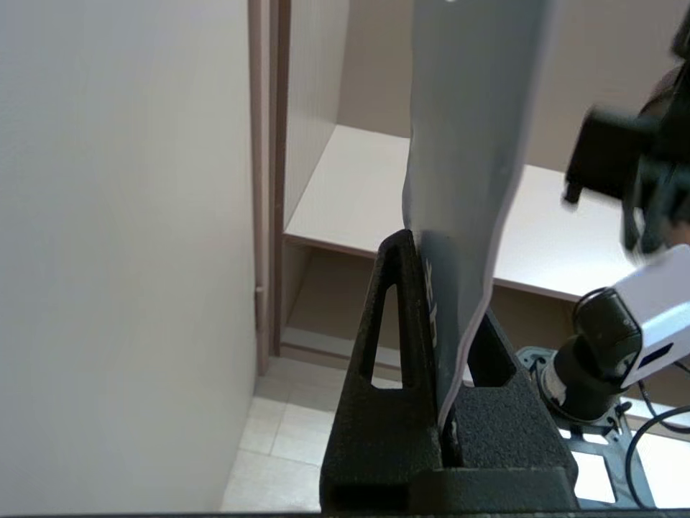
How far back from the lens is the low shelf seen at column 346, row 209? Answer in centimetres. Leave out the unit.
101.0
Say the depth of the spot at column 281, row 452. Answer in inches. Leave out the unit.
42.2
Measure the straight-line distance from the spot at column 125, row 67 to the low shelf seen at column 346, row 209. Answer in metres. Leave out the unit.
0.649
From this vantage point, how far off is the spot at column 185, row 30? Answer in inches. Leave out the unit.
18.5
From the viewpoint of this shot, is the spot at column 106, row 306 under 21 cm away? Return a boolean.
False
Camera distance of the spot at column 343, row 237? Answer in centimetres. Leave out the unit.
94.6
